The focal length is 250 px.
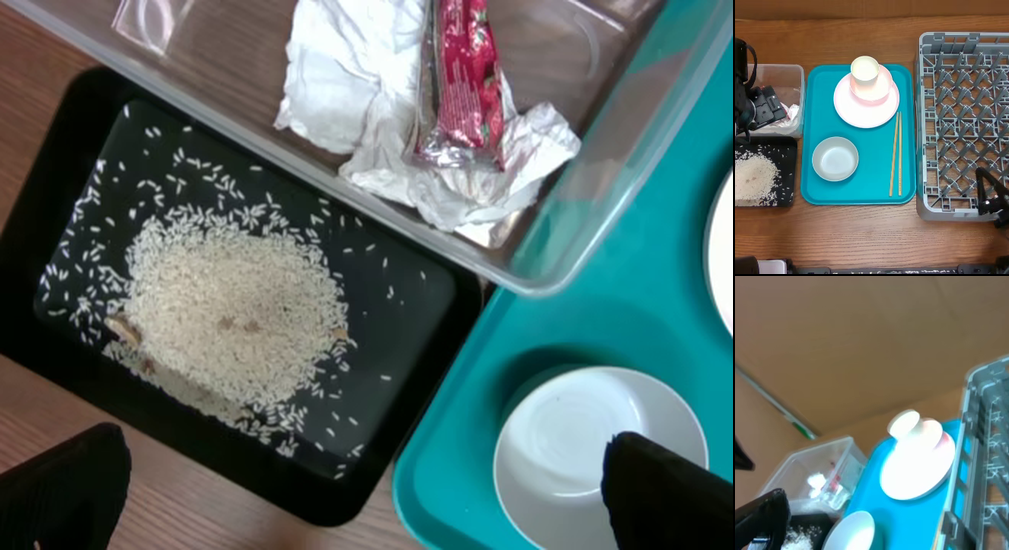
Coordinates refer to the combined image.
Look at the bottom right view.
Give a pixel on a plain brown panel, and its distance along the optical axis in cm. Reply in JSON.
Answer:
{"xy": [854, 338], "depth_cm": 70.8}

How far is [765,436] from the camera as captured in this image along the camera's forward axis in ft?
3.487

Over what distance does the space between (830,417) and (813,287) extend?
0.477 meters

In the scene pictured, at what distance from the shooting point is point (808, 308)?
2.302 ft

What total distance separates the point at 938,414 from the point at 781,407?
686 millimetres

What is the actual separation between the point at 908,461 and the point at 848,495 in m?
0.183

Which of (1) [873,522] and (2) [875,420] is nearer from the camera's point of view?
(1) [873,522]

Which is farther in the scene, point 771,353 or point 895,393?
point 771,353

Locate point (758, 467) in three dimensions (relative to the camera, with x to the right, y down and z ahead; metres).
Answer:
(-0.430, 0.210, 1.015)

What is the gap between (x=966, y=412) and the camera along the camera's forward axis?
1.365 feet

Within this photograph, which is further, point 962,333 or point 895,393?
point 895,393

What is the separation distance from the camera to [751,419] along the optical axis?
40.94 inches

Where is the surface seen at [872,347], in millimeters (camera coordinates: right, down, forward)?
(3, -185, 706)

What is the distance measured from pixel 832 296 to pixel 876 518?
1.787 feet

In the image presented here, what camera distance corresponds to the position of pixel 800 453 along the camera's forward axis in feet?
2.601

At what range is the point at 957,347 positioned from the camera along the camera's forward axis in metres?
0.609

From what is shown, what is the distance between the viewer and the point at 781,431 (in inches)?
43.73

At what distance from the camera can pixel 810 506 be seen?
59.8 cm
